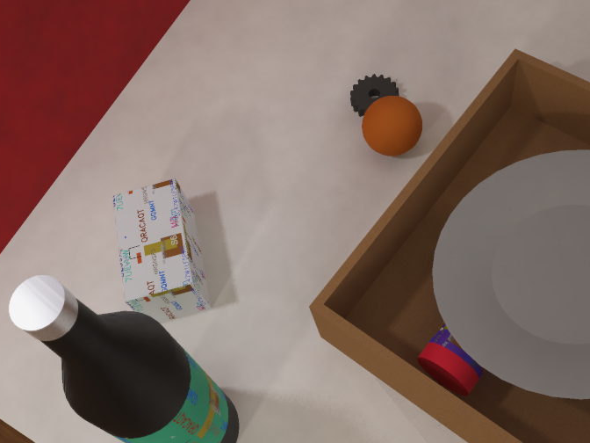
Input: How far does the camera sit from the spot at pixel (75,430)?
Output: 26 in.
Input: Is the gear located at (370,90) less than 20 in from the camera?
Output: No.
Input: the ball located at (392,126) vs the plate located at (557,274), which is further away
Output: The ball.
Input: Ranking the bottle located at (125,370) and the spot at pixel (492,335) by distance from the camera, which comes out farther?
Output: The spot at pixel (492,335).
